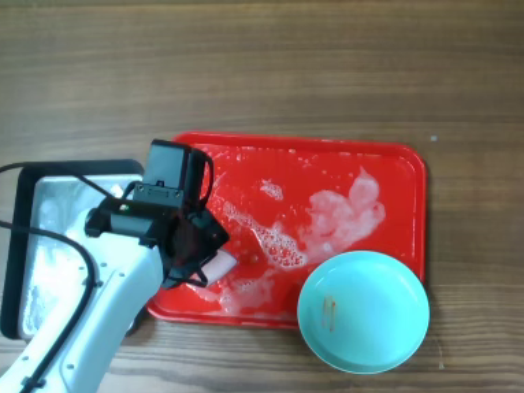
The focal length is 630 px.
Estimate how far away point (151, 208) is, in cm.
57.3
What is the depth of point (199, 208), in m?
0.749
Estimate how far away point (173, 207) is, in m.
0.580
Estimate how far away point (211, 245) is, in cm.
74.7
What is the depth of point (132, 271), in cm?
52.1
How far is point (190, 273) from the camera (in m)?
0.751
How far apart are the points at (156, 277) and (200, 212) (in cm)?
20.3
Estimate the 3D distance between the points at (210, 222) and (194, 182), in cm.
10.2
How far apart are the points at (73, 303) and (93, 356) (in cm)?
4.9
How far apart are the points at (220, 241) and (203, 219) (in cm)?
3.4
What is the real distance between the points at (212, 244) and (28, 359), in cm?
31.9
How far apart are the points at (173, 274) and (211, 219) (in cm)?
7.9
